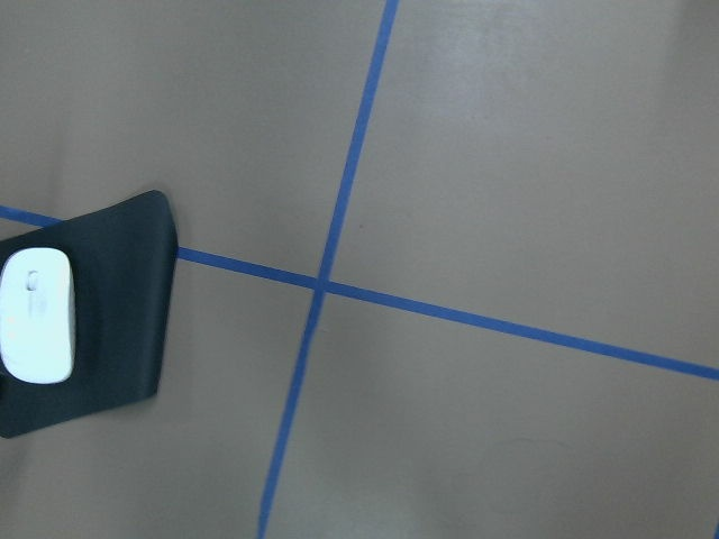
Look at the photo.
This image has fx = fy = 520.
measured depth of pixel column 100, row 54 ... 0.44 m
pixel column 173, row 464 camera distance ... 0.45 m
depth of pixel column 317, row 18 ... 0.44 m
